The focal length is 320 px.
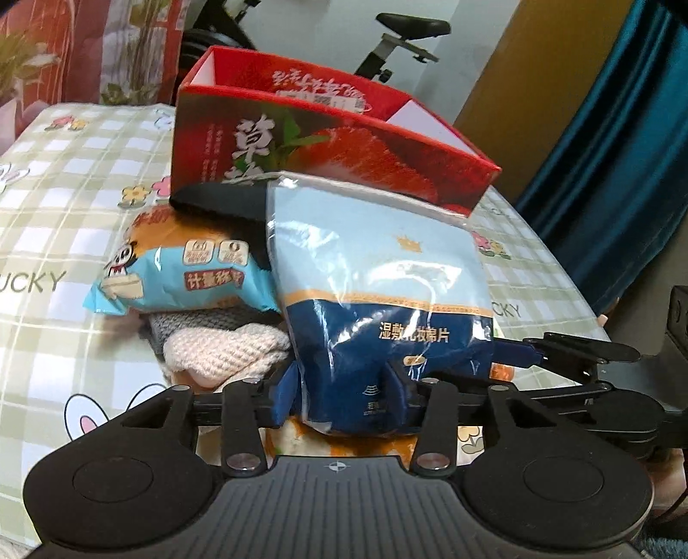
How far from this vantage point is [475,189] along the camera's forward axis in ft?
1.00

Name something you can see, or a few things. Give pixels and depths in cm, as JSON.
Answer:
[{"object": "red strawberry box", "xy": [327, 142], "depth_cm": 23.2}, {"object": "blue snack packet", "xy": [180, 275], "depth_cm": 16.1}, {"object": "cotton-pad pack", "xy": [378, 297], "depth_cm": 17.3}]

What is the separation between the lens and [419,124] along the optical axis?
15.70 inches

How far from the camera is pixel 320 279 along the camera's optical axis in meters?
0.17

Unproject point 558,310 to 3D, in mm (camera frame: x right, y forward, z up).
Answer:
(331, 402, -30)

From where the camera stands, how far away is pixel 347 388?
15.2 centimetres

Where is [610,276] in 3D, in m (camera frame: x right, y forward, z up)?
(0.698, 0.602, 0.035)

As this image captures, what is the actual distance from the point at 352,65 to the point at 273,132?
4.008 feet

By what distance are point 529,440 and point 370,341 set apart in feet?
0.35

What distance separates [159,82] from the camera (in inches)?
27.71

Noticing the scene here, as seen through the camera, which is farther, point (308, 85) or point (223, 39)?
point (223, 39)

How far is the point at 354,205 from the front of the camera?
206 mm

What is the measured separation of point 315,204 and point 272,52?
1290 millimetres

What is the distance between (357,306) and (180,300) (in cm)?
9.8

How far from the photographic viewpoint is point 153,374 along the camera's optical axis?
174 millimetres

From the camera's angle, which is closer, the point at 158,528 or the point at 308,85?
the point at 158,528

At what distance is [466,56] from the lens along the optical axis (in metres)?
0.83
